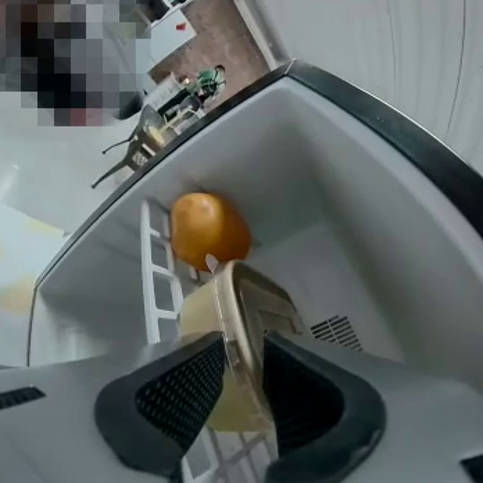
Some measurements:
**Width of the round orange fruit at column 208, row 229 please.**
6.7 cm

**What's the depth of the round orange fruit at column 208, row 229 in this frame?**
16.1 cm

